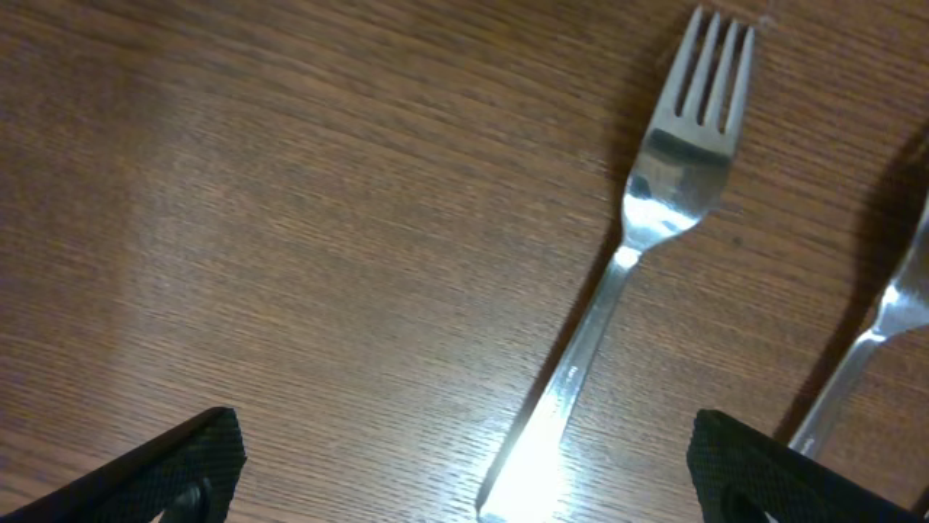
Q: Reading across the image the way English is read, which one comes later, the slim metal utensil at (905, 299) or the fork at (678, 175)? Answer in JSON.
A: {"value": "the slim metal utensil"}
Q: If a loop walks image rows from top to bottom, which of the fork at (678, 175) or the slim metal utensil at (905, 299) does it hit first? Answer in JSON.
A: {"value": "the fork"}
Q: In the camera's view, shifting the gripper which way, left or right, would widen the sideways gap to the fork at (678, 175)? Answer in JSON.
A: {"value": "left"}
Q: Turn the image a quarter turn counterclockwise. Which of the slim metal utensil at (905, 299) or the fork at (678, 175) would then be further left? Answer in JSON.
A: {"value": "the fork"}
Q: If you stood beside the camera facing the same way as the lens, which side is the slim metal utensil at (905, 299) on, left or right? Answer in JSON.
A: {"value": "right"}
